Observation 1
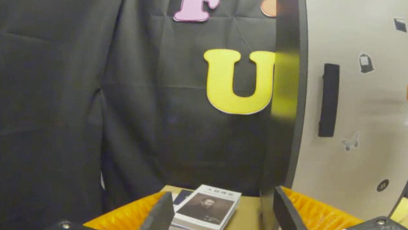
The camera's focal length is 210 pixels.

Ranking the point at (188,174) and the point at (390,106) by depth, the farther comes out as the point at (188,174).
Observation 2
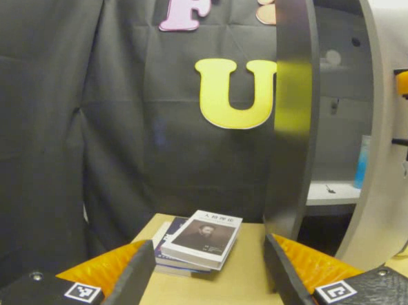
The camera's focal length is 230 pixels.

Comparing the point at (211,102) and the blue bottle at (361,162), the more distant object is the point at (211,102).
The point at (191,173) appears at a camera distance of 25 cm.
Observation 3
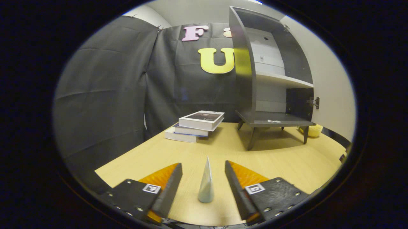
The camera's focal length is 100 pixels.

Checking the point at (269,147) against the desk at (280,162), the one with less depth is the desk at (280,162).
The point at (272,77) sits 31 cm from the camera.
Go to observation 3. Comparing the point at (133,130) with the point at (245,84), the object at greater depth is the point at (133,130).
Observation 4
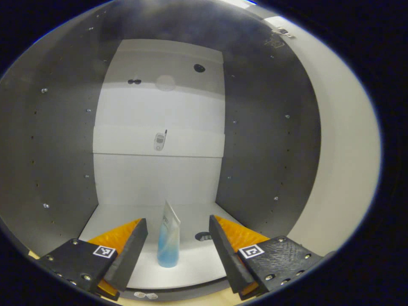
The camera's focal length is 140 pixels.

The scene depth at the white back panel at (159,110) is 31 cm.
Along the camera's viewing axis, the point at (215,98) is 38 cm out.
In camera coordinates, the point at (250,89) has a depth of 30 cm.
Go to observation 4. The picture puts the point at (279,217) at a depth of 20 cm.
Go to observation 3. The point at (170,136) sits 47 cm from the camera.
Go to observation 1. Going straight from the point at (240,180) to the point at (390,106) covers 78 cm.
